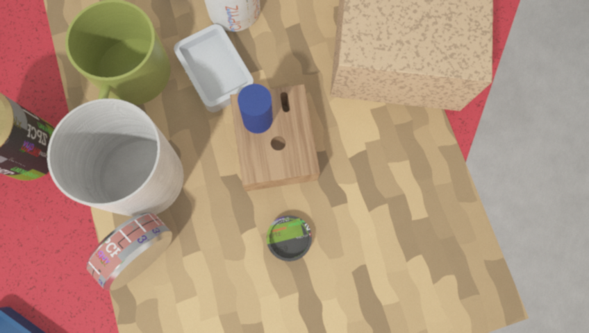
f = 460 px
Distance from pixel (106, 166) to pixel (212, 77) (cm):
16.2
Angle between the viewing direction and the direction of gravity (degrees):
13
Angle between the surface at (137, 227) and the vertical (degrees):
53
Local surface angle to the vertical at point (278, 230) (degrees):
90
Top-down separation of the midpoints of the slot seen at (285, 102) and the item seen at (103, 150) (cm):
18.2
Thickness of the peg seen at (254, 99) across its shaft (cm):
3.4
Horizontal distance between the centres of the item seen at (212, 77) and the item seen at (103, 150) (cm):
15.6
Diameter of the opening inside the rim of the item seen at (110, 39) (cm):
8.8
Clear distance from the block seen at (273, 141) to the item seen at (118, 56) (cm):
8.6
